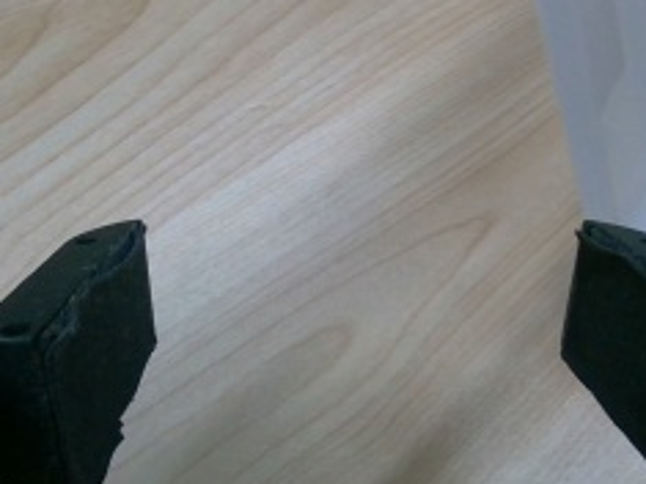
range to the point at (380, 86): 17.4 cm
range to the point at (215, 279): 13.7 cm
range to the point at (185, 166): 15.2 cm
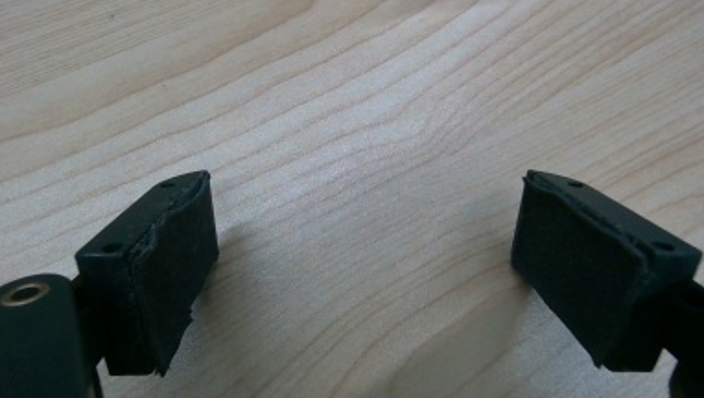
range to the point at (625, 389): 9.0 cm
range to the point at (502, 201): 10.9 cm
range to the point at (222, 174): 10.9 cm
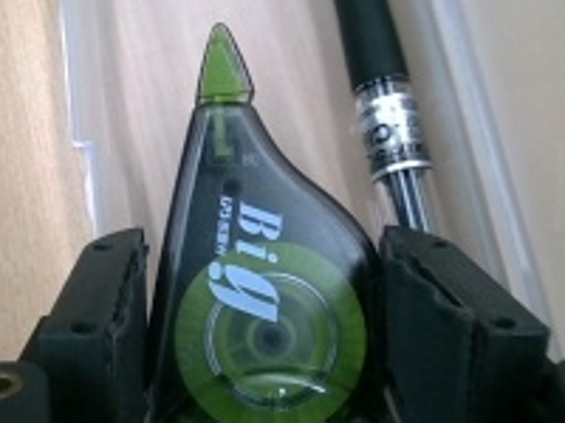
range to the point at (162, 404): 8.5 cm
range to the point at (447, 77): 13.7 cm
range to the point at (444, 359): 7.5 cm
